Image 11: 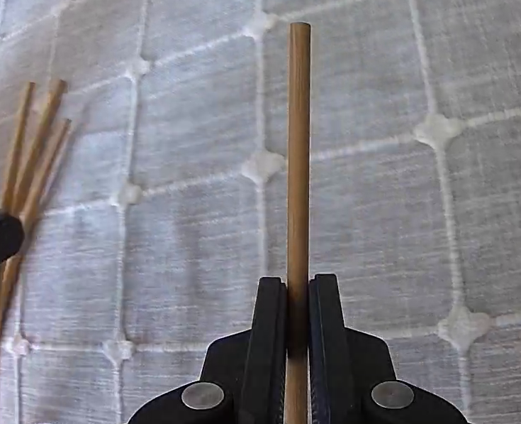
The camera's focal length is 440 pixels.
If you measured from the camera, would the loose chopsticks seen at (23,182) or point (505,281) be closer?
Point (505,281).
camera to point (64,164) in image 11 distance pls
About 267 mm.
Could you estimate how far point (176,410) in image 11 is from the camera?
About 76 mm.
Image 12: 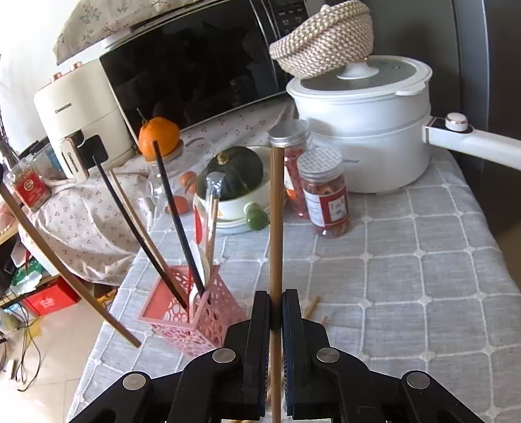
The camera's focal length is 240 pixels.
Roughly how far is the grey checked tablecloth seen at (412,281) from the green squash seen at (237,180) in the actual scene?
About 288 mm.
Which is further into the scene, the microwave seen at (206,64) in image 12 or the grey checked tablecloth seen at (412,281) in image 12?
The microwave.
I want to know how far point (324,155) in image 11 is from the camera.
About 199 mm.
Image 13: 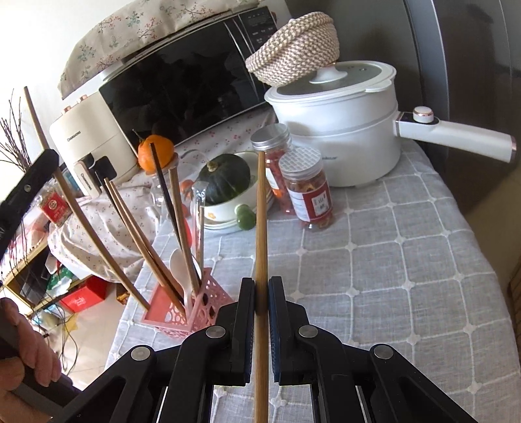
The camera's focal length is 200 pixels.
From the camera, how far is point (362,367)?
About 62 mm.
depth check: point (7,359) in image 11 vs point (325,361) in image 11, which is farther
Point (7,359) in image 11.
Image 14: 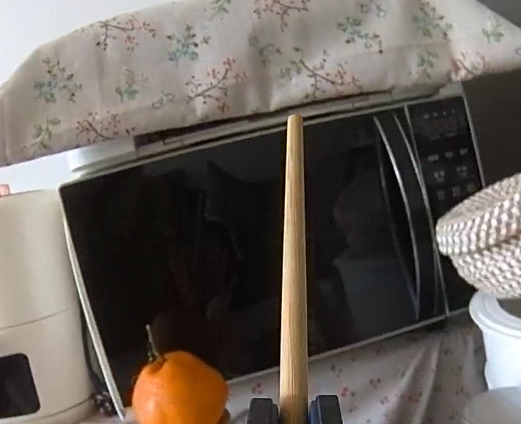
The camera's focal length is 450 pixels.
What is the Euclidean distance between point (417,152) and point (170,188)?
About 265 mm.
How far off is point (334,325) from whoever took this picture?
About 567 mm.
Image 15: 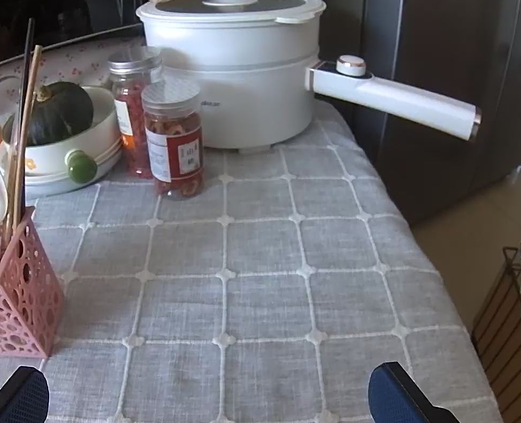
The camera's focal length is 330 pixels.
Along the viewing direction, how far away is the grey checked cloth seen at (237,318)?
About 308 mm.
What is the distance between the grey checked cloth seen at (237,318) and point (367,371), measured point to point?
About 113 mm.
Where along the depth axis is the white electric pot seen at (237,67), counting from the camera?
About 412 mm.
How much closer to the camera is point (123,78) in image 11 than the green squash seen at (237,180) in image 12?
169 mm.
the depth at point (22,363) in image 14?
About 558 mm.
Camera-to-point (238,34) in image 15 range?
About 388 mm.
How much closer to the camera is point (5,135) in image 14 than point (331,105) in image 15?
183 mm.
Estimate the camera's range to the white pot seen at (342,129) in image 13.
About 318 mm.
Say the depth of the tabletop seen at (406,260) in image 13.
About 268 mm.
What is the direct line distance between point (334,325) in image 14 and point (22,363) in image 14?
About 364 mm.
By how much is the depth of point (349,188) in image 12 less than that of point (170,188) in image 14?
87 mm.
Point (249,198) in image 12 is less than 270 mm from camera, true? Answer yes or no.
No.
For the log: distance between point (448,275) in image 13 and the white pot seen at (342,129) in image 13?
About 251 mm.
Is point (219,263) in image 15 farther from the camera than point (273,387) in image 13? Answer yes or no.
Yes.
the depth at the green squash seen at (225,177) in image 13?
About 390 mm.
